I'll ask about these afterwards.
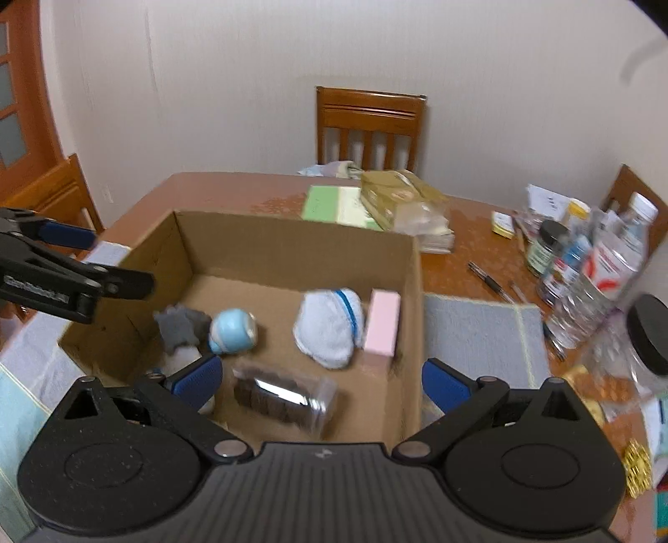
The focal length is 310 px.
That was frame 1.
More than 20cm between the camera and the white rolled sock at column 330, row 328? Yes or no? Yes
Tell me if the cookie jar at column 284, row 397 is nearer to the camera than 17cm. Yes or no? No
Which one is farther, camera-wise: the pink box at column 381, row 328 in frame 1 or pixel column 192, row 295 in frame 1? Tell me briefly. Pixel column 192, row 295 in frame 1 is more distant.
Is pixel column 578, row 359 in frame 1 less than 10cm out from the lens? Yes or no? No
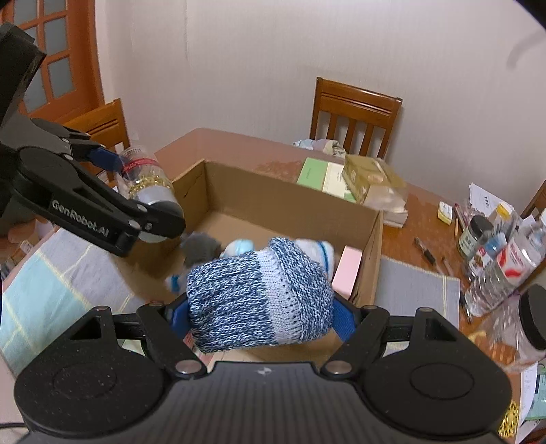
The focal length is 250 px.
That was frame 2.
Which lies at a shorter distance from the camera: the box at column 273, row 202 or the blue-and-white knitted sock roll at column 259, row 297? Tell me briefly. It looks like the blue-and-white knitted sock roll is nearer.
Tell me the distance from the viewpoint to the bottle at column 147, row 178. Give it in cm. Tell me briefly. 17.8cm or so.
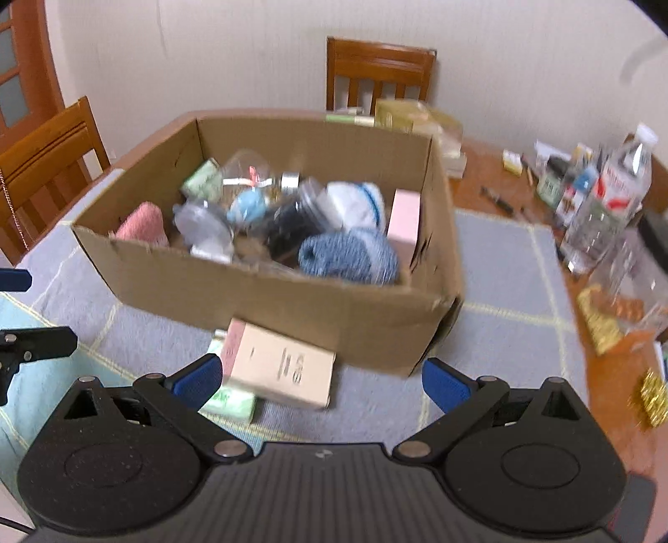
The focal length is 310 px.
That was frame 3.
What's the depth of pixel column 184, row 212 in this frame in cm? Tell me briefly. 23.5cm.
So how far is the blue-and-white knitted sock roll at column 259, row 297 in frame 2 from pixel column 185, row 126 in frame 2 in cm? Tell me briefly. It comes to 161.6cm.
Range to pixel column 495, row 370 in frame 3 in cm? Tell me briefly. 23.5cm or so.
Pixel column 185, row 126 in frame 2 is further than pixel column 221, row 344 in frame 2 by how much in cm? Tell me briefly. It's 136.2cm farther away.
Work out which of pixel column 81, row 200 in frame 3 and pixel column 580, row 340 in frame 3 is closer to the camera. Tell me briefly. Looks like pixel column 580, row 340 in frame 3.
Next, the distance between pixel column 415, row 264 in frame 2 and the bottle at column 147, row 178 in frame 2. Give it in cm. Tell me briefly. 43.3cm or so.
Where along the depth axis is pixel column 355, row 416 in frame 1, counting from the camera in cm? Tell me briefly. About 27.4cm.
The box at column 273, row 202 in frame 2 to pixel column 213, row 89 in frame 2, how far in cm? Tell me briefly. 115.9cm
